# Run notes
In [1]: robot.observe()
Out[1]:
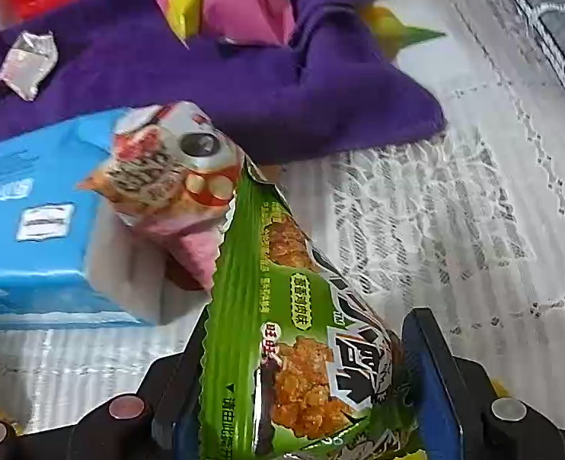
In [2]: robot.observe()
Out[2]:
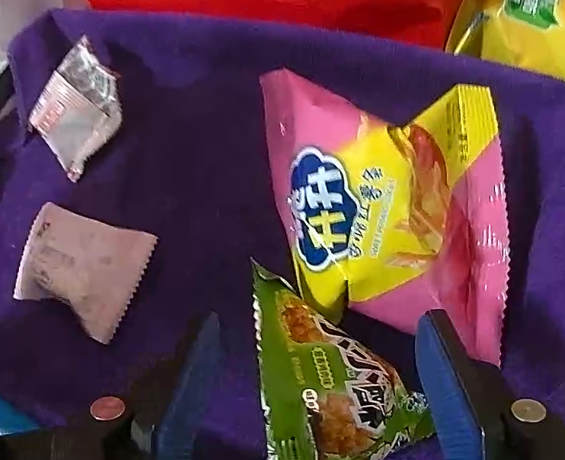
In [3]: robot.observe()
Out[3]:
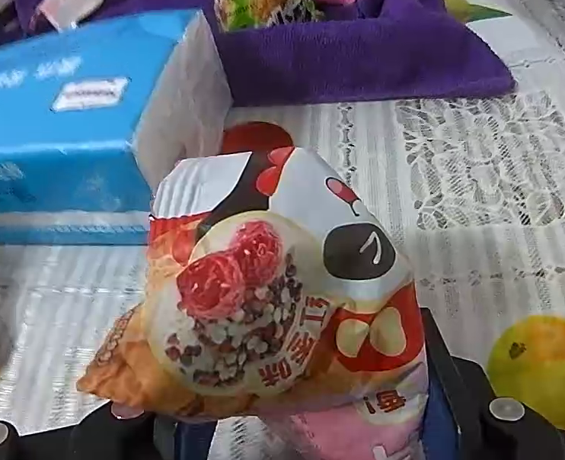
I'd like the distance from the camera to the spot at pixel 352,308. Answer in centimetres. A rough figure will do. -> 8
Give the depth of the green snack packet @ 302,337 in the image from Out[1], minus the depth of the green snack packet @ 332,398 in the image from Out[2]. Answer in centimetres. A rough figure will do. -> -4
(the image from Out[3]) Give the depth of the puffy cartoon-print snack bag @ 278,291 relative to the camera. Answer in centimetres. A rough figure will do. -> 7
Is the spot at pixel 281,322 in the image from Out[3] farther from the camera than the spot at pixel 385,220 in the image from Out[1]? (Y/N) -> N.
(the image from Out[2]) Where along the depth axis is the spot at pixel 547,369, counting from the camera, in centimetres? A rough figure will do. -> 14
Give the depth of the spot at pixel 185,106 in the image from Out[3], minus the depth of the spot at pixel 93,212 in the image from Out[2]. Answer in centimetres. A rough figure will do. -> -7
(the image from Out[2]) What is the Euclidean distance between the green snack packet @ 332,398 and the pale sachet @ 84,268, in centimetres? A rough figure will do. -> 13
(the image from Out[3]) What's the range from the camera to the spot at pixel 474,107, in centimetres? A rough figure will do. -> 19
